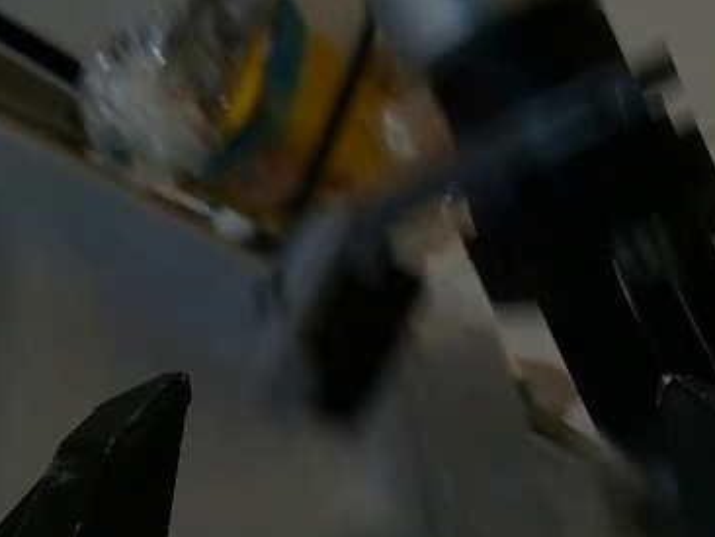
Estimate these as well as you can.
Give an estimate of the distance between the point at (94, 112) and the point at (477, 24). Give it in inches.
Approx. 34.0 in.
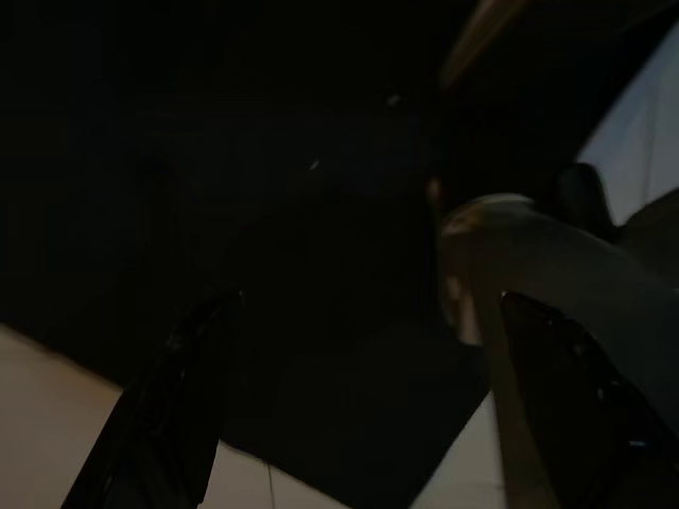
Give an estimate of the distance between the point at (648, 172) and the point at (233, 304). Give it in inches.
Approx. 26.4 in.
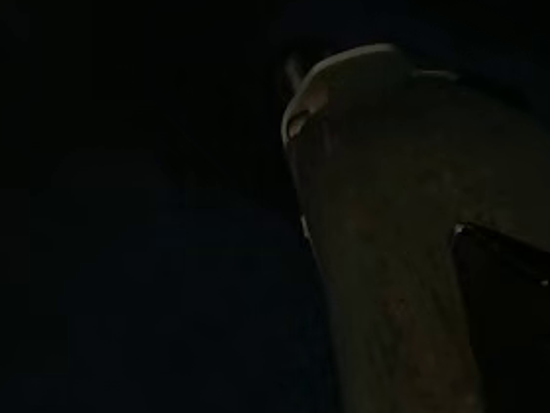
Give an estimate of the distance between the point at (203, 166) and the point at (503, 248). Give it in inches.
Approx. 19.3 in.
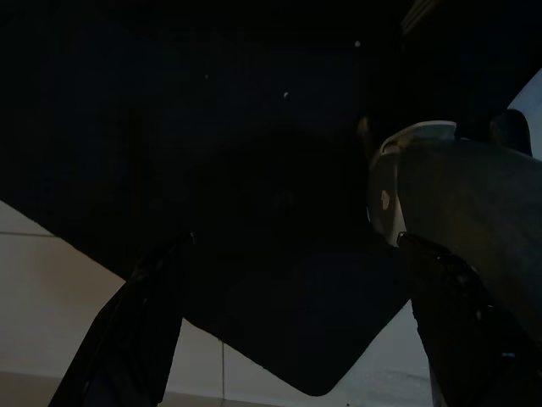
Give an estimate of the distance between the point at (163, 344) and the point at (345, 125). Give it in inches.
Approx. 21.1 in.
